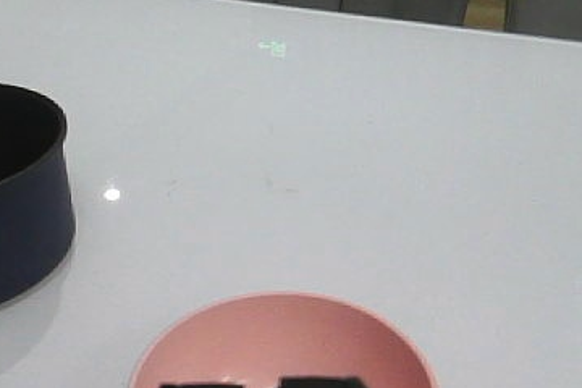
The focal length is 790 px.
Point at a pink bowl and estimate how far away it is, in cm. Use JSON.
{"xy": [253, 340], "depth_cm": 40.2}
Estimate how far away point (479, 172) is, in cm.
61.6
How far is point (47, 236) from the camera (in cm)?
49.8
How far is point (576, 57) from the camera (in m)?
0.807
